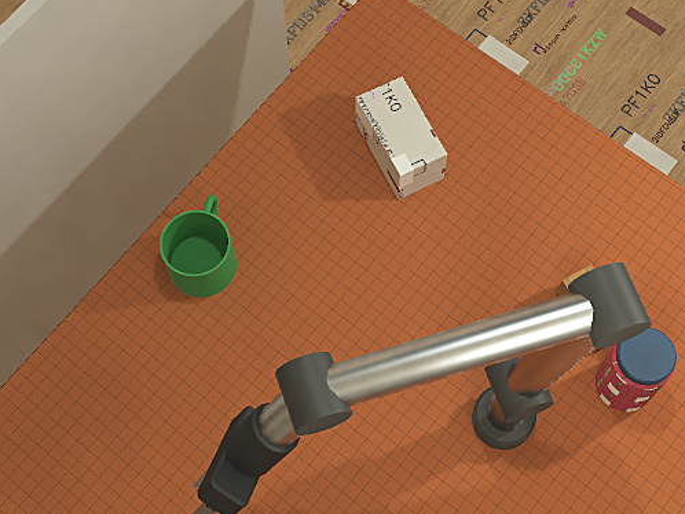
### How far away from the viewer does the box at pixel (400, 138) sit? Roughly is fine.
About 1.6m.

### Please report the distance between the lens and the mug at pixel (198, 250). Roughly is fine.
About 1.6m.

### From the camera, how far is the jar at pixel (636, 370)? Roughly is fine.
About 1.4m.

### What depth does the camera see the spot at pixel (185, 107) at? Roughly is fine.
About 2.0m.

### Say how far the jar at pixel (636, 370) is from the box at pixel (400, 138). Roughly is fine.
About 0.4m.

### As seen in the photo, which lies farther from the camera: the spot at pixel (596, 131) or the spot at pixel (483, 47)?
The spot at pixel (483, 47).

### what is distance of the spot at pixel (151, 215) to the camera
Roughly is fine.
About 2.2m.

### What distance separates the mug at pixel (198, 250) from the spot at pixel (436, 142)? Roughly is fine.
About 0.3m.

